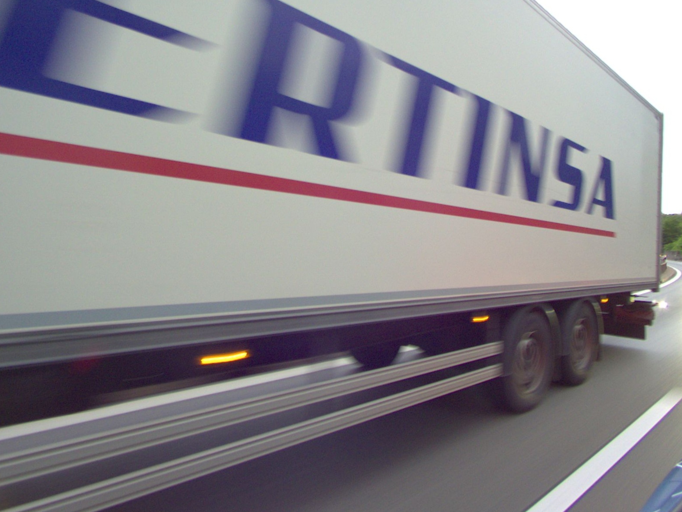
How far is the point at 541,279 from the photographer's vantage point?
4006 millimetres

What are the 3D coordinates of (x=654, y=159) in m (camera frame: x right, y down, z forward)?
(5.00, -1.47, 6.79)

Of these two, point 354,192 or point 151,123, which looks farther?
point 354,192

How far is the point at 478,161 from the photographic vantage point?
346 cm

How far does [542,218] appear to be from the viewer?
4212 mm

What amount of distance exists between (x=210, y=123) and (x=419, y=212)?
156cm

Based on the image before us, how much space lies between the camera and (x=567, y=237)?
15.1 ft

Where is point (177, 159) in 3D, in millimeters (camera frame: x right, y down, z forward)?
(-721, -410, 1900)

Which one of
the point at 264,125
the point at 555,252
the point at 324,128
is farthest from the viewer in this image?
the point at 555,252

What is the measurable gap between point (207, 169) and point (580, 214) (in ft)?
14.4

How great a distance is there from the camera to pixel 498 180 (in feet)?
12.0

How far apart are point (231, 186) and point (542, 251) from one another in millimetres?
3327

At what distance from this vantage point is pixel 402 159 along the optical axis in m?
2.91

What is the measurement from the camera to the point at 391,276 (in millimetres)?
2841

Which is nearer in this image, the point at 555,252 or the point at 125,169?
the point at 125,169

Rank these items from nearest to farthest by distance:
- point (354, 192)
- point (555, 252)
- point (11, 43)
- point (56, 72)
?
point (11, 43)
point (56, 72)
point (354, 192)
point (555, 252)

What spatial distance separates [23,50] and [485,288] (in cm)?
309

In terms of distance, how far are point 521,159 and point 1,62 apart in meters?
3.73

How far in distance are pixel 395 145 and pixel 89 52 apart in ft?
5.86

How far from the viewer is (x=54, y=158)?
1594 millimetres

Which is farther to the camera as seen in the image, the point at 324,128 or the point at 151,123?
the point at 324,128

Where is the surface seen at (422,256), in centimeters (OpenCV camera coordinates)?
(58, 0, 305)

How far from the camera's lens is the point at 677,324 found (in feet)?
31.4
